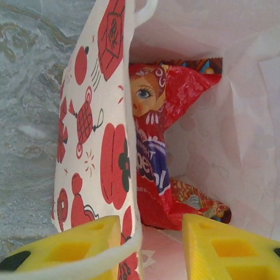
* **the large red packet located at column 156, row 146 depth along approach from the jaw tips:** 10.5 centimeters
